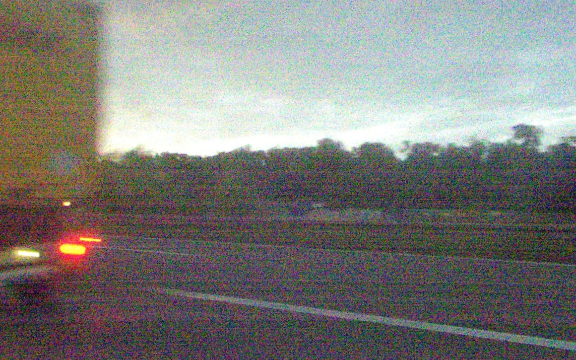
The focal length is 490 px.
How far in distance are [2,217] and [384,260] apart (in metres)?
8.42

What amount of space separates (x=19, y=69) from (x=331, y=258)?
26.8 ft

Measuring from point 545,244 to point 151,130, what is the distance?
10379 millimetres

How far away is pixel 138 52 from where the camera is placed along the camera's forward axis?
5909 millimetres

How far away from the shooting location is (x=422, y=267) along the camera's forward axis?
396 inches

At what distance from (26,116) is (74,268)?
2.00 meters

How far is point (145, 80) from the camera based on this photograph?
6.01 metres

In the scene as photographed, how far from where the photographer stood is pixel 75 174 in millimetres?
5021

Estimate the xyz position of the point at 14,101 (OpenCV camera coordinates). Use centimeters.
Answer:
(-256, -71, 438)

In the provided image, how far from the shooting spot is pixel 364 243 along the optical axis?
13707mm

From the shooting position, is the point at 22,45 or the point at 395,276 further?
the point at 395,276

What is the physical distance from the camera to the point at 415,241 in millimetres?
13754

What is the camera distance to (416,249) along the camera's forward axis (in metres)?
13.1

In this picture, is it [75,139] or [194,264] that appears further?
[194,264]

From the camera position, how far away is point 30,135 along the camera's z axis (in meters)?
4.54

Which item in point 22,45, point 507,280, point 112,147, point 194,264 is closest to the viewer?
point 22,45

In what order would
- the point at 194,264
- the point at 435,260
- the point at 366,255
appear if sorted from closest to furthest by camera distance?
1. the point at 194,264
2. the point at 435,260
3. the point at 366,255

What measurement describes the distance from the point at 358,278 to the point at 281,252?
4.08 metres

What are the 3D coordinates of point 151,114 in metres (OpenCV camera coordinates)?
(-1.73, -0.79, 6.05)

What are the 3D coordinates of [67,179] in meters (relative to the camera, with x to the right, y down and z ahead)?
(-2.31, -0.01, 4.94)

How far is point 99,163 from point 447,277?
6.24 meters

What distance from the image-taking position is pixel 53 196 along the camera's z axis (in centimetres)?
478

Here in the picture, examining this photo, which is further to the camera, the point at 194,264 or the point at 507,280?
the point at 194,264
